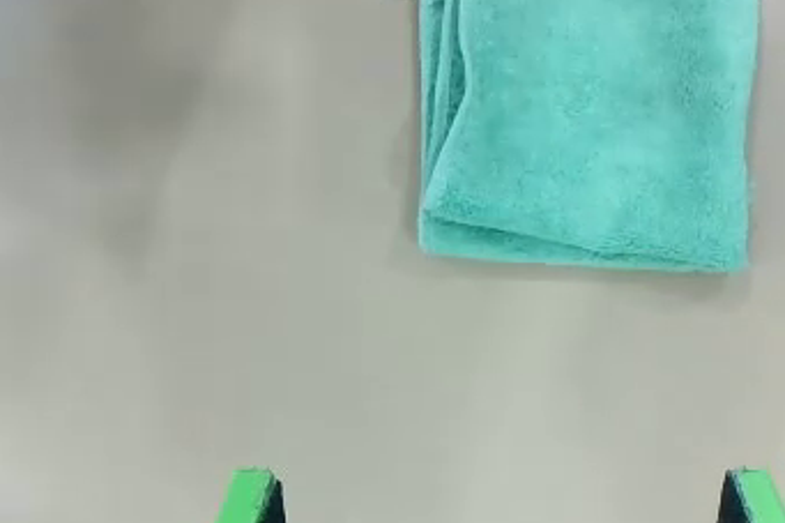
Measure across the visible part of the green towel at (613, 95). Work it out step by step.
Physical span ~ 17.1 cm
Opposite edges: (422, 85), (746, 102)
Apparent span = sqrt((746 - 422)**2 + (102 - 85)**2) = 324 px
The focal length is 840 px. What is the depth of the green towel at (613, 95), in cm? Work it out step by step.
Depth = focal length * physical span / apparent span = 840 * 17.1 / 324 = 44.3 cm
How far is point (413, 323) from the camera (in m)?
0.447
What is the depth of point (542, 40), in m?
0.421
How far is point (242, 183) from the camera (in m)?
0.455
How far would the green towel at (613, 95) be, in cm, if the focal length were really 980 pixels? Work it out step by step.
Depth = focal length * physical span / apparent span = 980 * 17.1 / 324 = 51.7 cm
